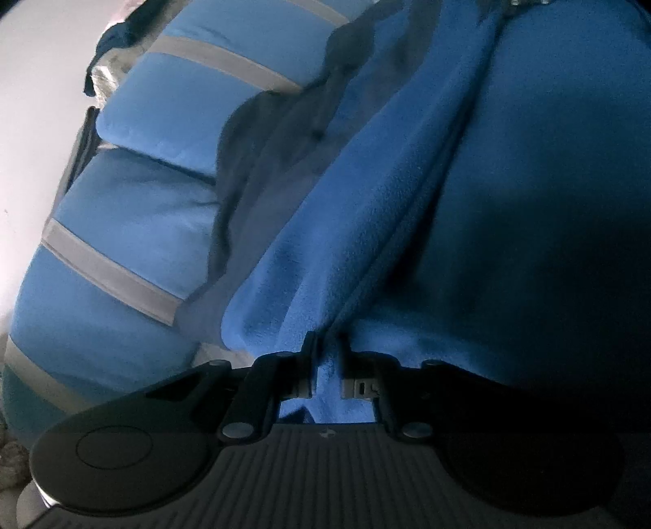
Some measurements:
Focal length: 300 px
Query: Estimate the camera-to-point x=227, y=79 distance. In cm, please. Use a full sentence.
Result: Point x=227, y=79 is at a depth of 37.9 cm.
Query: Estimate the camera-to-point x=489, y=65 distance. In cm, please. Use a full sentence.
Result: Point x=489, y=65 is at a depth of 13.4 cm.
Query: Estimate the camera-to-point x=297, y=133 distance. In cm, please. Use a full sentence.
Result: Point x=297, y=133 is at a depth of 31.7 cm.
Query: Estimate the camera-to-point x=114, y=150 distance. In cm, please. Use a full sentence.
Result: Point x=114, y=150 is at a depth of 36.5 cm.
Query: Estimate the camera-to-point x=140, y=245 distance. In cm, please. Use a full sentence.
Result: Point x=140, y=245 is at a depth of 34.2 cm.
